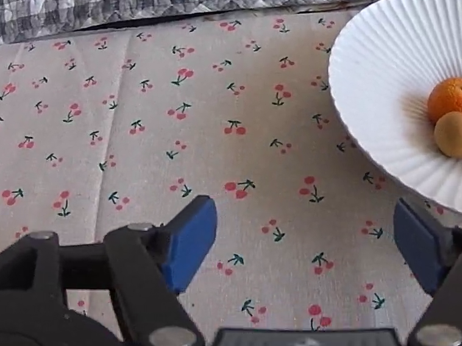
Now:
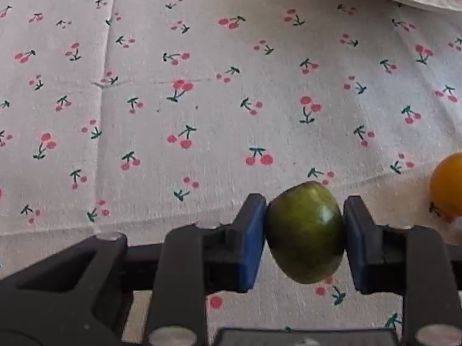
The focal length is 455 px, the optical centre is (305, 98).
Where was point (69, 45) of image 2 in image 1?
[58, 192]
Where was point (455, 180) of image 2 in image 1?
out of view
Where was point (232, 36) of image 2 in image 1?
[238, 208]
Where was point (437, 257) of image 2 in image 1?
on the gripper
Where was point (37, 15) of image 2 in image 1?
[28, 139]
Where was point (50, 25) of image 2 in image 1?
[40, 158]
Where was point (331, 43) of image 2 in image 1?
[351, 232]
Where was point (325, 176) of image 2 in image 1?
out of view
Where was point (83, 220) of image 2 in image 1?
out of view
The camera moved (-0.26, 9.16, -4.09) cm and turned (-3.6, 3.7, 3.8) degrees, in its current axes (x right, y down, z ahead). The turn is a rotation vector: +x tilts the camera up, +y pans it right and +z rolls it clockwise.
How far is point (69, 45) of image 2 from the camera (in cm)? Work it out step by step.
In image 1: (58, 192)
Lens distortion: too large to triangulate
Depth by eye ≈ 28.6 cm
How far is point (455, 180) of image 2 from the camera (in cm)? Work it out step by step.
In image 1: out of view, so can't triangulate
Depth by eye ≈ 19.8 cm
